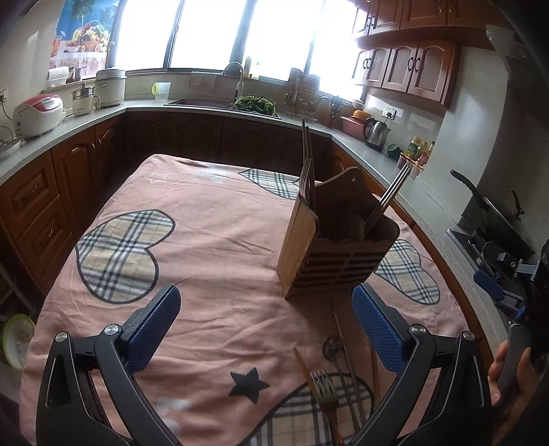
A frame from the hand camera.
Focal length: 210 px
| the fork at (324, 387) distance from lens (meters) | 0.19 |
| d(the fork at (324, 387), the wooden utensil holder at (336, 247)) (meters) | 0.18 |
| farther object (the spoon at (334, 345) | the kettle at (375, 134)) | kettle |
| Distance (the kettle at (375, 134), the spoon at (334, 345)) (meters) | 1.54 |
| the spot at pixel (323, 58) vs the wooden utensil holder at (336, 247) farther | spot at pixel (323, 58) |
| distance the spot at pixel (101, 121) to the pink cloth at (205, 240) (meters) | 1.15 |
